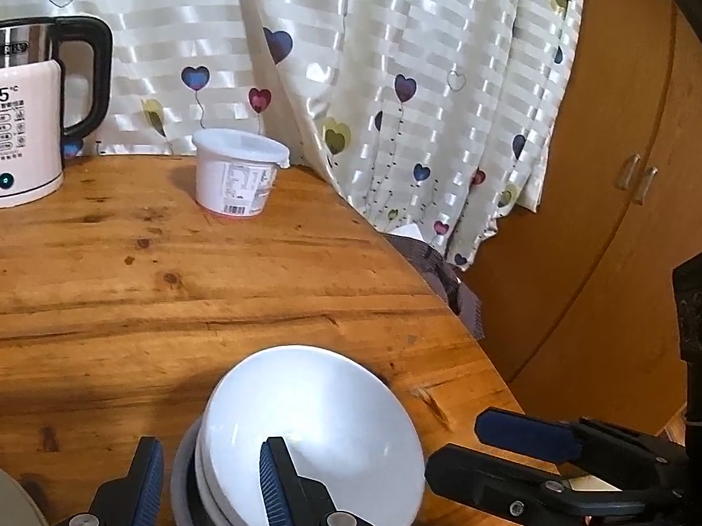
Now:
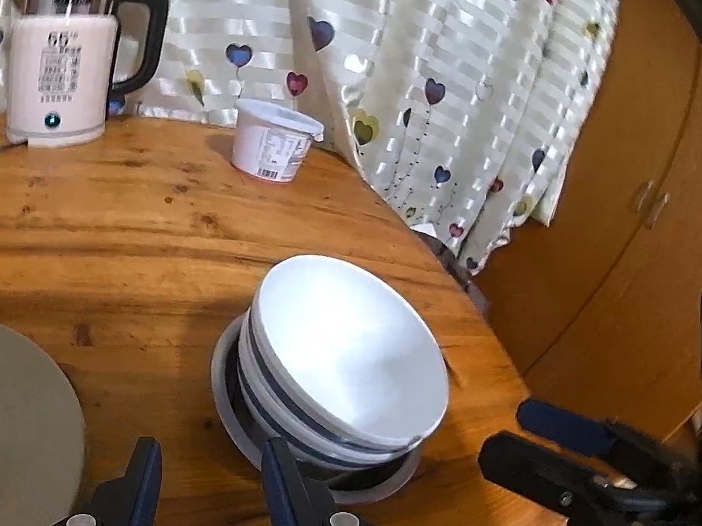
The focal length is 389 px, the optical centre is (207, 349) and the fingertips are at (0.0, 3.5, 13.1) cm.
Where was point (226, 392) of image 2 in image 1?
[186, 505]
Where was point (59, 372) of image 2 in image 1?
[23, 494]
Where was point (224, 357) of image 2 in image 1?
[183, 470]
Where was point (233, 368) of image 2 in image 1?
[191, 480]
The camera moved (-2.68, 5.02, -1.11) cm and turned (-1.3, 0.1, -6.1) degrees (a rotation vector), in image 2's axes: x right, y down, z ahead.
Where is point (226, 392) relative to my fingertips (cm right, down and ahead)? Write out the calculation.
In image 1: (186, 505)
Lens distortion: too large to triangulate
Estimated depth: about 18.5 cm
Right of the camera = (x - centre x) * depth / focal length = (226 - 207) * 18.5 / 389 = 0.9 cm
Down from the camera = (y - centre y) * depth / focal length = (392 - 349) * 18.5 / 389 = 2.0 cm
From the fingertips = (right, down, depth) - fingertips = (0.9, 2.0, 18.5) - (0.0, 3.5, 13.1) = (0.9, -1.5, 5.4) cm
Between the fingers? no
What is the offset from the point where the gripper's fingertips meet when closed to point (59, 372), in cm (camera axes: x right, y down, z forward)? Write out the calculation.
In image 1: (23, 494)
Lens distortion: too large to triangulate
Estimated depth: about 17.9 cm
Right of the camera: about -7.2 cm
Down from the camera: about 1.1 cm
From the fingertips = (right, down, depth) - fingertips = (-7.2, 1.1, 17.9) - (0.0, 3.5, 13.1) = (-7.2, -2.4, 4.8) cm
Between the fingers? no
